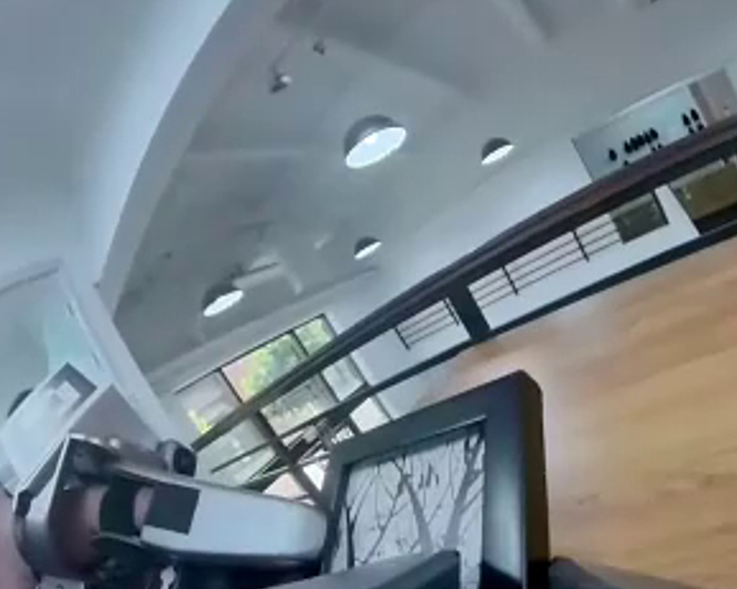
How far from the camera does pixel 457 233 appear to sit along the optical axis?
6198 millimetres

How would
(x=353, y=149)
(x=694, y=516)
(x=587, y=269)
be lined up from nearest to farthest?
(x=694, y=516) < (x=353, y=149) < (x=587, y=269)

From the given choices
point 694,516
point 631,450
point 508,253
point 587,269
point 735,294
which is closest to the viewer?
point 694,516

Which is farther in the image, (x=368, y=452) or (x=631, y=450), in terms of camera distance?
(x=631, y=450)

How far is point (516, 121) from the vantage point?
5443mm

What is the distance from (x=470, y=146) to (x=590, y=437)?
614.6 centimetres

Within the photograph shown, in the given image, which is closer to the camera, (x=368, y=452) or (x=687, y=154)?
(x=368, y=452)

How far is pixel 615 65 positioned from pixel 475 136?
230.0cm

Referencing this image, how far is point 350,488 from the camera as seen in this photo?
5.57 inches

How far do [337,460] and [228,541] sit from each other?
0.054 m

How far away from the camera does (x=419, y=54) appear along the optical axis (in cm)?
407.4

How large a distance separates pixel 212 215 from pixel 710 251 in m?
4.950

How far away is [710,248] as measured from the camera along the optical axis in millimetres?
558

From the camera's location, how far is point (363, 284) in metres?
6.939

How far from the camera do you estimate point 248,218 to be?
203.67 inches

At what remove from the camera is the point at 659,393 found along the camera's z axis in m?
0.276

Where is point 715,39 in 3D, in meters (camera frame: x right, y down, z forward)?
(4.230, -3.852, 3.516)

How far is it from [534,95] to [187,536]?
6.200m

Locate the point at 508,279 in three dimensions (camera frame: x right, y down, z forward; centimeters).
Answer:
(222.5, -29.9, 600.3)

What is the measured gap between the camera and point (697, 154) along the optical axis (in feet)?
2.026

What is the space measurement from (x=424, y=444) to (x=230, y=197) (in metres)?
4.939

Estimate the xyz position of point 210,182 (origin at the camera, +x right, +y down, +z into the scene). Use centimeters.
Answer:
(-165.4, -116.4, 416.2)

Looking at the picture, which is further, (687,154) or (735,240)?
(687,154)
